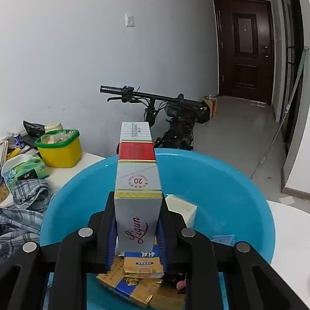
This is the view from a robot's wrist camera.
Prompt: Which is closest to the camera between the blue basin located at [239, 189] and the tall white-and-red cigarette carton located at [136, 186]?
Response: The tall white-and-red cigarette carton

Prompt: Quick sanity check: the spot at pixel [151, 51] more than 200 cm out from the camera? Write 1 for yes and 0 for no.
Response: 0

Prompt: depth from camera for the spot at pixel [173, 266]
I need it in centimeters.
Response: 6.6 cm

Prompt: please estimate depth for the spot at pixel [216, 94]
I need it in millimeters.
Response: 3654 mm

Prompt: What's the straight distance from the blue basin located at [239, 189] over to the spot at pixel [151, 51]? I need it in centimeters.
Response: 141.7 cm

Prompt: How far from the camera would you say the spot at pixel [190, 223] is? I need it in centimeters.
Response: 29.3 cm

